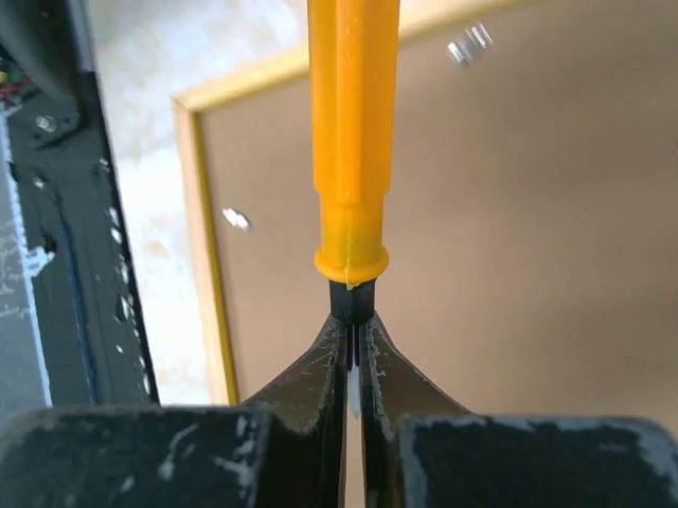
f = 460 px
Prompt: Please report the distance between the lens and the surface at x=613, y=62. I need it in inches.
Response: 8.7 inches

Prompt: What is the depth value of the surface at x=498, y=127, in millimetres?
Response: 247 millimetres

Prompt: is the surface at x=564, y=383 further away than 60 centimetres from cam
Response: No

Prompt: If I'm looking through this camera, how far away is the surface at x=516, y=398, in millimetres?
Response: 244 millimetres

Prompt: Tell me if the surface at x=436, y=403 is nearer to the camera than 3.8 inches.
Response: Yes

